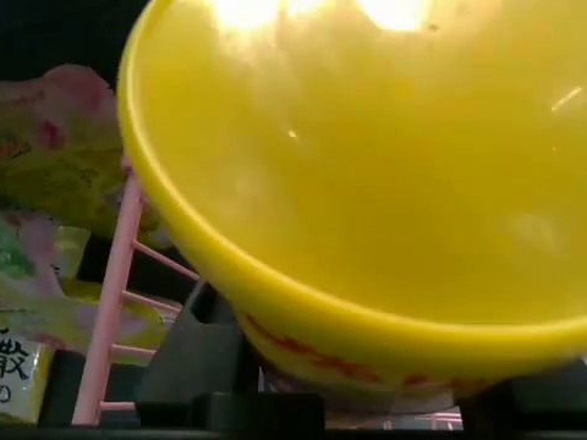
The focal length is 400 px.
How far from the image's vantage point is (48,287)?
216mm

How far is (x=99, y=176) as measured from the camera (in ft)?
0.990

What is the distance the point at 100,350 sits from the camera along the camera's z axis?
141 millimetres

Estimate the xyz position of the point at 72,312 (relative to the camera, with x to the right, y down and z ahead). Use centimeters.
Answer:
(-13.4, 5.6, 25.0)

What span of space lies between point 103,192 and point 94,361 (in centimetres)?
21.1

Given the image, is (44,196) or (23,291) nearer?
(23,291)

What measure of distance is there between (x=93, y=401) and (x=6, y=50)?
20.1 centimetres

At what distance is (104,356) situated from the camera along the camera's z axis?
14.1 cm

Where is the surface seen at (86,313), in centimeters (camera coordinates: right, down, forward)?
(-12.6, 5.7, 25.0)

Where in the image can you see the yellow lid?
(416, 183)

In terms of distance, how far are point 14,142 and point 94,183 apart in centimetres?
5.6

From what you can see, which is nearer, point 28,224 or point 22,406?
point 28,224

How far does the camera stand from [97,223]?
14.43 inches

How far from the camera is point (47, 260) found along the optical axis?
207 millimetres

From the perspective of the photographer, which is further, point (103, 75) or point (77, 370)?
point (77, 370)

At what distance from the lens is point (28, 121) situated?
0.877 ft

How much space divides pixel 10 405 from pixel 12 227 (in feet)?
0.871

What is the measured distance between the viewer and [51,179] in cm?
30.2
